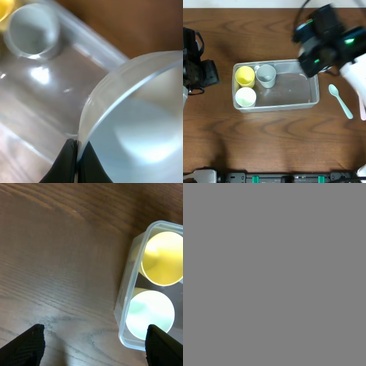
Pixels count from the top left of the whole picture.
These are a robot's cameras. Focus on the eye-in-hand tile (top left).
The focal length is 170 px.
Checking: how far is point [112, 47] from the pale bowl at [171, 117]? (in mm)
226
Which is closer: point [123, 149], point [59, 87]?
point [123, 149]
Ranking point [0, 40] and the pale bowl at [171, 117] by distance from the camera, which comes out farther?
point [0, 40]
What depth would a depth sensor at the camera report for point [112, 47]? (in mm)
335
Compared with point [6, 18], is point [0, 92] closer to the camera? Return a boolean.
False
